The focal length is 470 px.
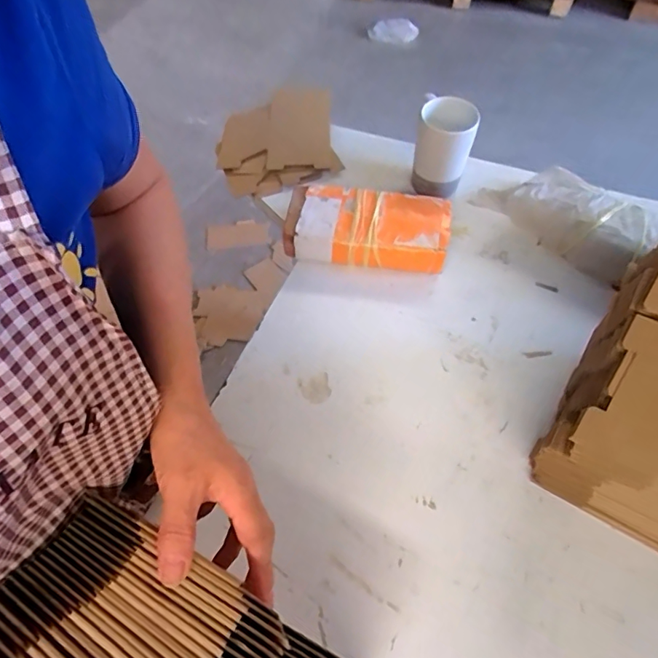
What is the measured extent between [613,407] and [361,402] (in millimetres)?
285

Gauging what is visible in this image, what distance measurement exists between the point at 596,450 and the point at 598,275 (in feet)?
1.314

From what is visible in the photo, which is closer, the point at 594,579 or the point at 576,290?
the point at 594,579

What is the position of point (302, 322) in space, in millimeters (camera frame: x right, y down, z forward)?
(-37, -9, 641)

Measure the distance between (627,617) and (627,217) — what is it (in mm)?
512

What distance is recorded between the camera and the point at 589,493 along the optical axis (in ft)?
1.565

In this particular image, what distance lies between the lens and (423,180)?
74.5 cm

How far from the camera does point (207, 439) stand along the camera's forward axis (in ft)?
1.113

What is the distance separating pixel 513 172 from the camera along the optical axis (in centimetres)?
82.4

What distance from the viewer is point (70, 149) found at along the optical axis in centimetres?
22.5

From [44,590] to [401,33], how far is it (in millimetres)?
2378

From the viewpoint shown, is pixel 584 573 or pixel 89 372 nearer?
pixel 89 372

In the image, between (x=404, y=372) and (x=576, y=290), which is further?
(x=576, y=290)

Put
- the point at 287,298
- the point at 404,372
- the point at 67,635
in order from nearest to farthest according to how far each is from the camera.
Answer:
the point at 67,635
the point at 404,372
the point at 287,298

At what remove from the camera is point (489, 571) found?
48.7 cm

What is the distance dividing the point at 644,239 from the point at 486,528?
17.97 inches

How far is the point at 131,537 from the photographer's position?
31.8cm

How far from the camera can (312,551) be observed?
498 mm

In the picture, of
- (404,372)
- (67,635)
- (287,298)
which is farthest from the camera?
(287,298)

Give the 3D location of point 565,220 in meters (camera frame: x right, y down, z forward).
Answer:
(0.352, -0.162, 0.695)

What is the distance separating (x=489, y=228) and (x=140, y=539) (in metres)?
0.661

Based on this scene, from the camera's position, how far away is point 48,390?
219 mm

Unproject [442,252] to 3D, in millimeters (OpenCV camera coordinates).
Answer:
(158, -107, 650)
